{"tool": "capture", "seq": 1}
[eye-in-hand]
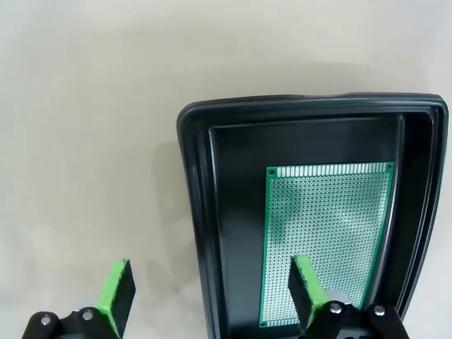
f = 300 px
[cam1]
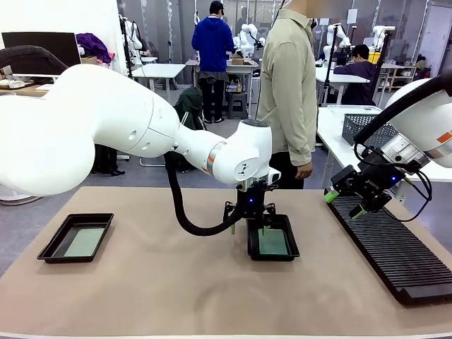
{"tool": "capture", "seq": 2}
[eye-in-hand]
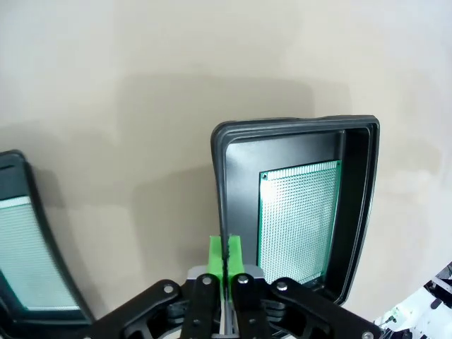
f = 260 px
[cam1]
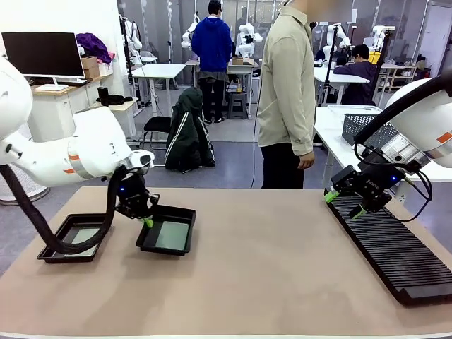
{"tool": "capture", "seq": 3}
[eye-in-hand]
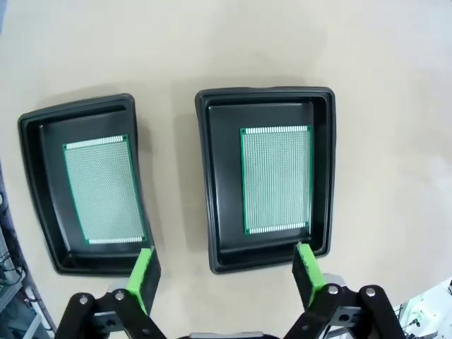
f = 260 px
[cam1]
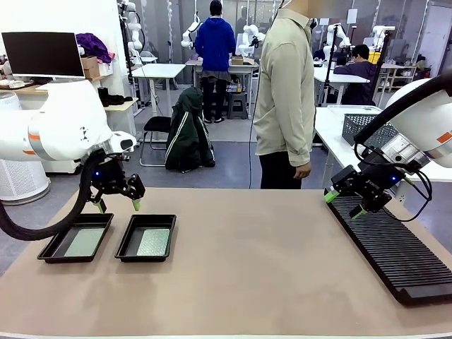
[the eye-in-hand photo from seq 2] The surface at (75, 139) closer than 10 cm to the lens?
no
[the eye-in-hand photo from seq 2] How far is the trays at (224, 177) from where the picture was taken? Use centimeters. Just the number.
12
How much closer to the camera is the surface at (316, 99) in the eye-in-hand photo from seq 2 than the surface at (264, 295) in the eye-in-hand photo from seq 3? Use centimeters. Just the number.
11
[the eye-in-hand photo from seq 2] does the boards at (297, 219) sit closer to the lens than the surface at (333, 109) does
yes
